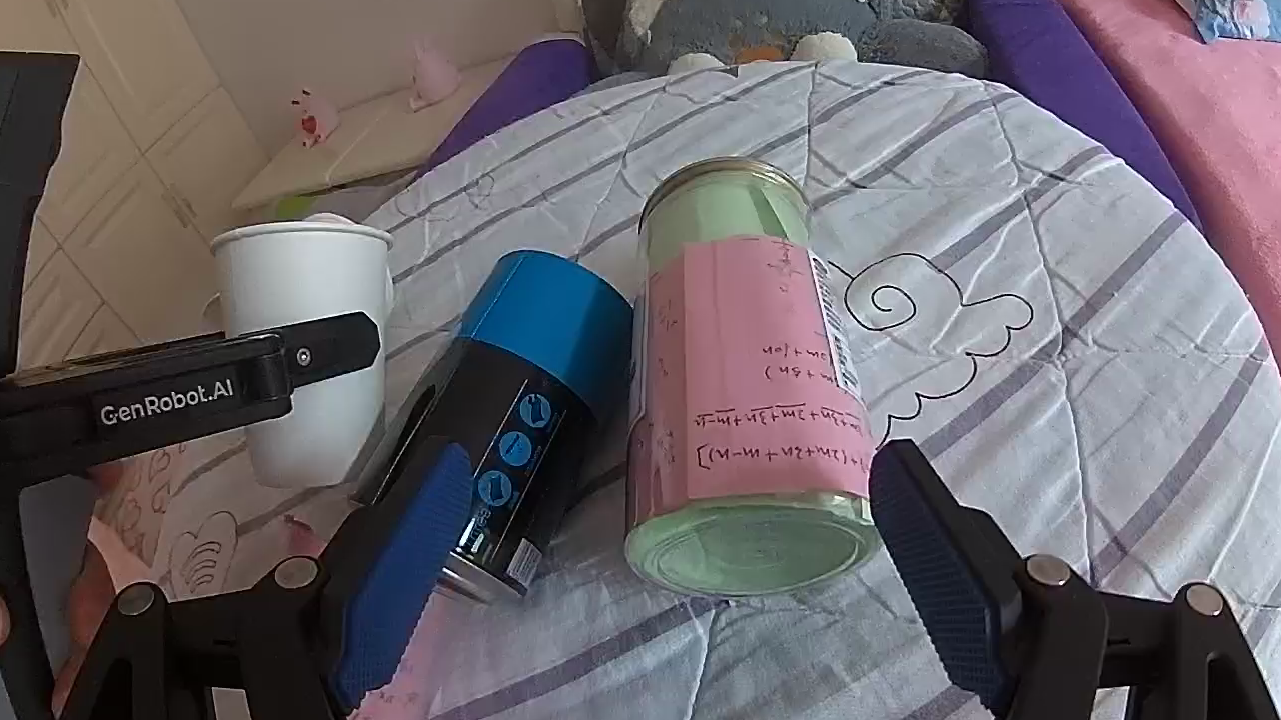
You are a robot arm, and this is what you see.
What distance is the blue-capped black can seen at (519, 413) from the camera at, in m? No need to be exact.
0.18 meters
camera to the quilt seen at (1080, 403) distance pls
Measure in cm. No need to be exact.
17 centimeters
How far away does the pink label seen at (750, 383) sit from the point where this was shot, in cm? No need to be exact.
15 centimeters
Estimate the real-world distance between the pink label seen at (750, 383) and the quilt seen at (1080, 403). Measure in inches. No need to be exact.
5 inches
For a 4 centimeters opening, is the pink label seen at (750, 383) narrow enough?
No
